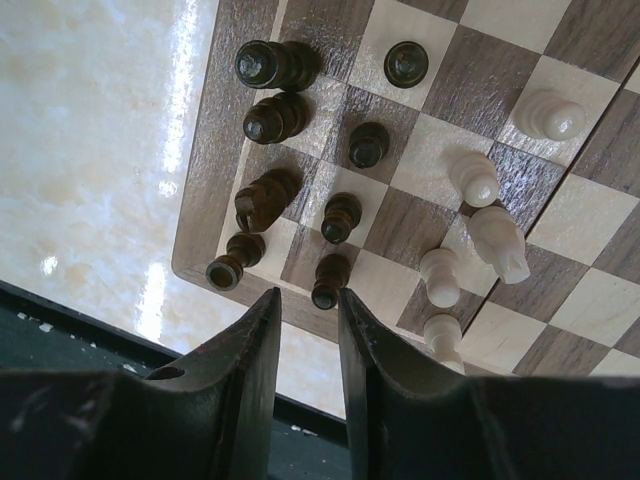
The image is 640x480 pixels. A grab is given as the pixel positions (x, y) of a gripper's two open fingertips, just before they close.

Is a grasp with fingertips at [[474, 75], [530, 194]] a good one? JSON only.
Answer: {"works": false, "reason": "slips"}

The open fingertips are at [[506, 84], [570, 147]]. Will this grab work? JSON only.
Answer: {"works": true}

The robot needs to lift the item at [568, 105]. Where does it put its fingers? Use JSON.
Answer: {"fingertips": [[516, 67], [569, 156]]}

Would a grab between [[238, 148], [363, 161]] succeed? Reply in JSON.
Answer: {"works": false, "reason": "blocked"}

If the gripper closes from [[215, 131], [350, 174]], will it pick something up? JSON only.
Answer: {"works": false, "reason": "slips"}

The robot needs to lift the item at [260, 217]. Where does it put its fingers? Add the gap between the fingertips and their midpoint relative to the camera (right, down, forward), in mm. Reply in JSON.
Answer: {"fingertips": [[216, 185], [334, 197]], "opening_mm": 50, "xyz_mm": [-19, -21, 160]}

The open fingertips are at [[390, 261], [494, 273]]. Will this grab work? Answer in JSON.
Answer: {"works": false, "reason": "blocked"}

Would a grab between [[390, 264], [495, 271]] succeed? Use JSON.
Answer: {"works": false, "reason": "blocked"}

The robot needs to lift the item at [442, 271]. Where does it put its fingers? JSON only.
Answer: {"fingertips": [[400, 234], [474, 303]]}

